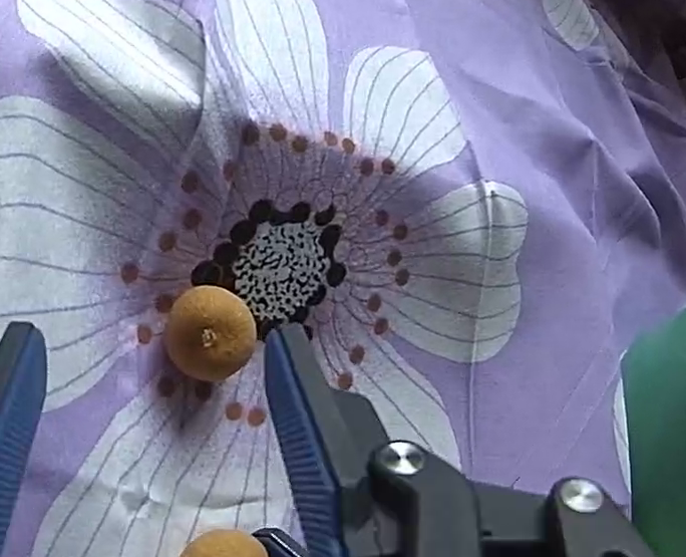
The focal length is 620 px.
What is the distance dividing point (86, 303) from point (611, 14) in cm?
61.3

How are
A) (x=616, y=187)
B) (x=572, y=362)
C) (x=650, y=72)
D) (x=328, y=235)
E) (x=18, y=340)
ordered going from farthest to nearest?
(x=650, y=72) → (x=616, y=187) → (x=572, y=362) → (x=328, y=235) → (x=18, y=340)

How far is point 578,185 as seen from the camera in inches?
14.24

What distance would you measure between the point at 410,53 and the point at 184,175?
14.5 centimetres

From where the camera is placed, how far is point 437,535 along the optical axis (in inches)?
2.89

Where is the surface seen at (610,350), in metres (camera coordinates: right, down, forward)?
(0.136, 0.039, 0.288)

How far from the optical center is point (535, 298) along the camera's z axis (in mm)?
270

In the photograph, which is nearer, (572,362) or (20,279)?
(20,279)

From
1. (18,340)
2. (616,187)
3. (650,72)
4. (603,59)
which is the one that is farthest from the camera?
(650,72)

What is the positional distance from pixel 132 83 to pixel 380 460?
0.13m

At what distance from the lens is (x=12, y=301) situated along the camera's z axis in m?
0.12

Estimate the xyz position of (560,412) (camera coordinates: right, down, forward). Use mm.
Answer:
(101, 62, 264)

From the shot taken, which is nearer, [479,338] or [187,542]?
[187,542]

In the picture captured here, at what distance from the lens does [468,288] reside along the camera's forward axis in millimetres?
245

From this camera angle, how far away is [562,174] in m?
0.36

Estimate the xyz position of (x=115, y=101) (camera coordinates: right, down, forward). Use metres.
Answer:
(-0.062, -0.049, 0.156)

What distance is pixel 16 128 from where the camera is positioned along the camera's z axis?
5.23 inches

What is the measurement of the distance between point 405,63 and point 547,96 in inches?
6.22

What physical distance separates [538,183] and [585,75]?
207 mm

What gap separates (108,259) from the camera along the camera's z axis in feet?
0.53

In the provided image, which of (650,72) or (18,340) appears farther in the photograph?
(650,72)

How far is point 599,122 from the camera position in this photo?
428 millimetres

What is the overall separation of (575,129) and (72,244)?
31.9cm
